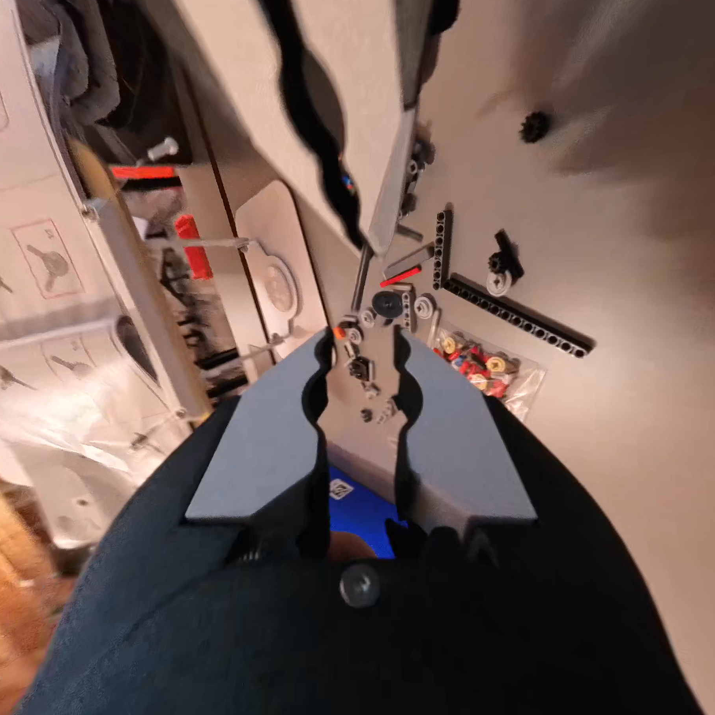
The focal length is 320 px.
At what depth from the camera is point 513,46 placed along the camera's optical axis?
16.3cm

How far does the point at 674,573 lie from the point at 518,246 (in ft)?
0.75

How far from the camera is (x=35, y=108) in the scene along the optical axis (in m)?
0.26

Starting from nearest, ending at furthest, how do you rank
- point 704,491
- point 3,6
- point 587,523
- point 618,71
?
point 587,523 → point 618,71 → point 704,491 → point 3,6

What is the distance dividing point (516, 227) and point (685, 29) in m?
0.09

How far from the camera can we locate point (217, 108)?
1.303ft

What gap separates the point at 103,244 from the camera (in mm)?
274

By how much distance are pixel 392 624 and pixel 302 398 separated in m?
0.06

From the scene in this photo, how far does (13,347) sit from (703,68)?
49.4 cm

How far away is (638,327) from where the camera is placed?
16.5cm

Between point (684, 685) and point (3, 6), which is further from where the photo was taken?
point (3, 6)

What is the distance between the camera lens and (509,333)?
0.722ft

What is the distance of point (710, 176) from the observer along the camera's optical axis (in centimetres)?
13.0

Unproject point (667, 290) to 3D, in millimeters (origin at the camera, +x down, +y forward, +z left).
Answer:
(-32, 152, -151)

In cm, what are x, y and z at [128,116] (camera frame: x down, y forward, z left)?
(-32.0, 43.8, 30.5)

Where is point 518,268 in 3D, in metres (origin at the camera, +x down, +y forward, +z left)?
(-0.056, 0.198, -0.101)

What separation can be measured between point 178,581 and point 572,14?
24.6 centimetres

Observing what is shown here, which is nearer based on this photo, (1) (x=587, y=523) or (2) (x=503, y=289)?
(1) (x=587, y=523)

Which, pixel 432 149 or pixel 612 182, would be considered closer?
pixel 612 182

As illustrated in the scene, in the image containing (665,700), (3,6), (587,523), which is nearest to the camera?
(665,700)

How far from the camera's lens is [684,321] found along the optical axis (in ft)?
0.50

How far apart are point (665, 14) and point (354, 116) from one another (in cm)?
13.8

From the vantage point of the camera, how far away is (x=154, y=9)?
0.10m
